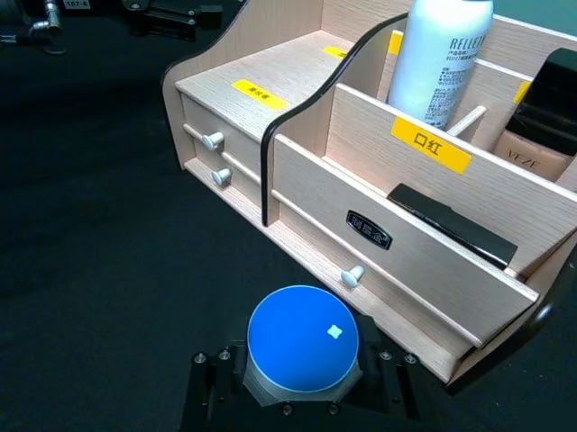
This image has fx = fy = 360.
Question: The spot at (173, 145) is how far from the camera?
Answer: 0.308 m from the camera.

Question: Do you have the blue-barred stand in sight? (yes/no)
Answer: no

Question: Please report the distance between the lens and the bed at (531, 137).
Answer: I can't tell, because I don't see any bed.

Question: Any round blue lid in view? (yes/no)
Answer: yes

